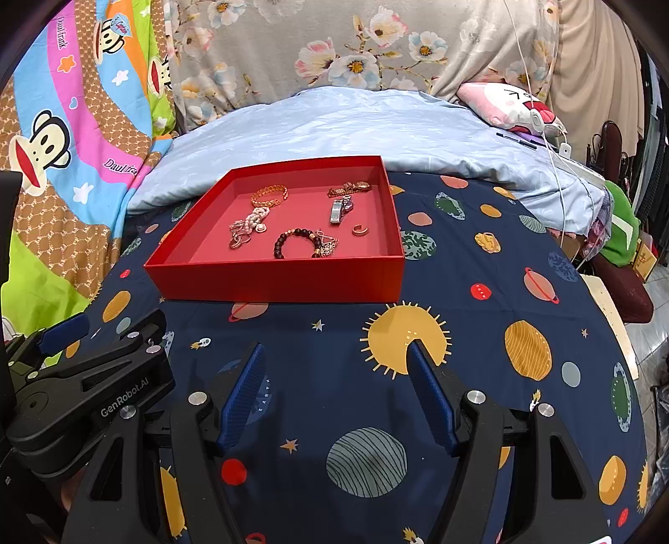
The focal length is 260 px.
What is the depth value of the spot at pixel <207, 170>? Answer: about 42.3 cm
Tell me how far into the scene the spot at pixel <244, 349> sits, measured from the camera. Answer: about 19.4 cm
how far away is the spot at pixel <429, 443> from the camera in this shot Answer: about 13.3 cm
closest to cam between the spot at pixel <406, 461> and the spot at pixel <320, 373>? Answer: the spot at pixel <406, 461>
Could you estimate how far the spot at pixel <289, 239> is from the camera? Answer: about 29.0 cm
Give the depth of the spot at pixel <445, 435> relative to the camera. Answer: about 6.6 cm
